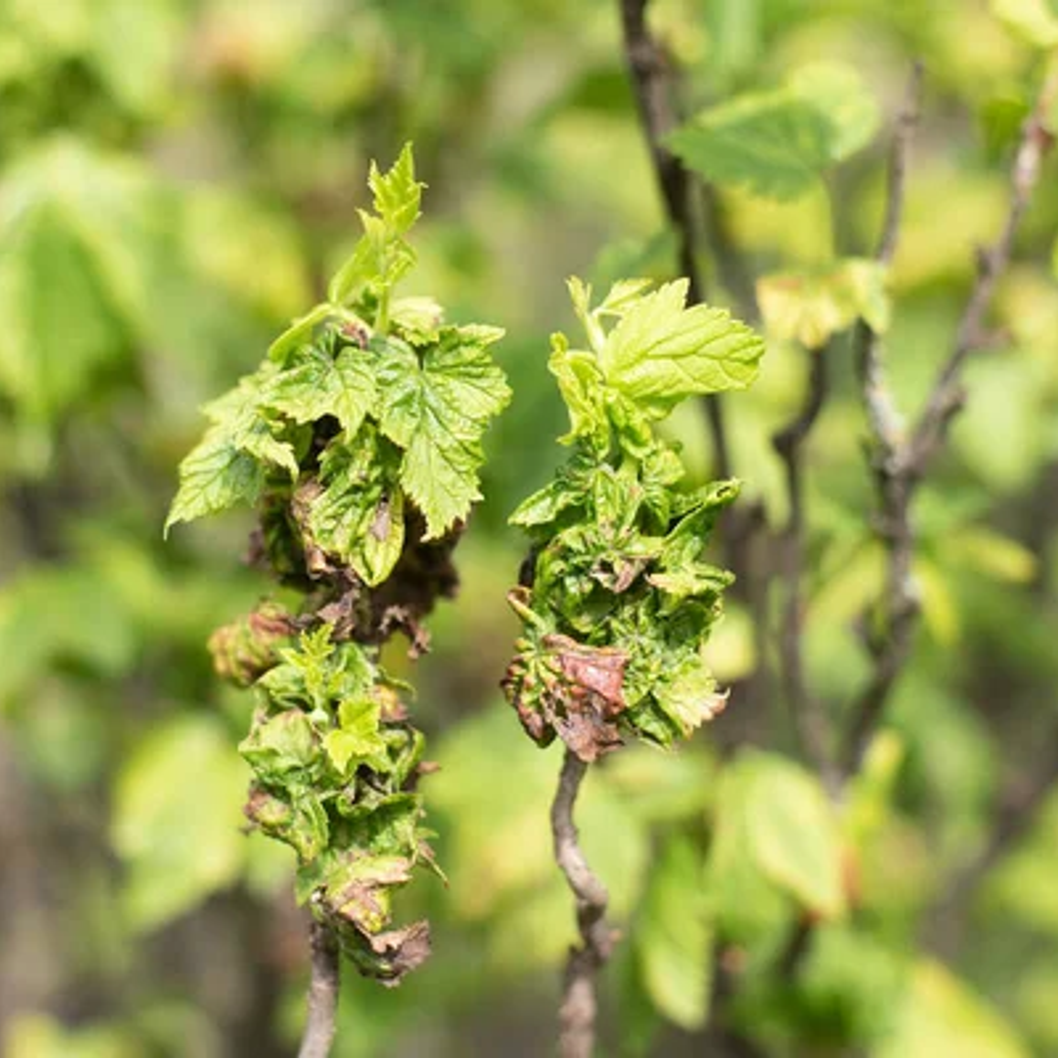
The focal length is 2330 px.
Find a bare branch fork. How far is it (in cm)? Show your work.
Location: (935, 411)
Opposite edges: (850, 771), (1046, 83)
Apparent size = √((1046 − 850)² + (771 − 83)²) = 715 px
True size ≈ 15.8 cm
Depth = focal length × true size / apparent size = 2330 × 15.8 / 715 = 51.5 cm
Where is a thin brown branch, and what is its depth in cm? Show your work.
Location: (887, 466)
Opposite edges: (850, 773), (919, 64)
Apparent size = √((919 − 850)² + (773 − 64)²) = 712 px
True size ≈ 16.2 cm
Depth = focal length × true size / apparent size = 2330 × 16.2 / 712 = 53.0 cm
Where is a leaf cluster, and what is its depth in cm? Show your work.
Location: (358, 562)
Opposite edges: (350, 958), (374, 173)
Apparent size = √((374 − 350)² + (958 − 173)²) = 785 px
True size ≈ 13.9 cm
Depth = focal length × true size / apparent size = 2330 × 13.9 / 785 = 41.3 cm
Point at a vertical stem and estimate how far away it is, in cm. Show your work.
Location: (794, 577)
Opposite edges: (810, 350), (831, 789)
Apparent size = √((831 − 810)² + (789 − 350)²) = 440 px
True size ≈ 10.3 cm
Depth = focal length × true size / apparent size = 2330 × 10.3 / 440 = 54.5 cm
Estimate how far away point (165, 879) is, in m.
0.614
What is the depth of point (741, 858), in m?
0.558
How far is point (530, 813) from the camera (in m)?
0.623
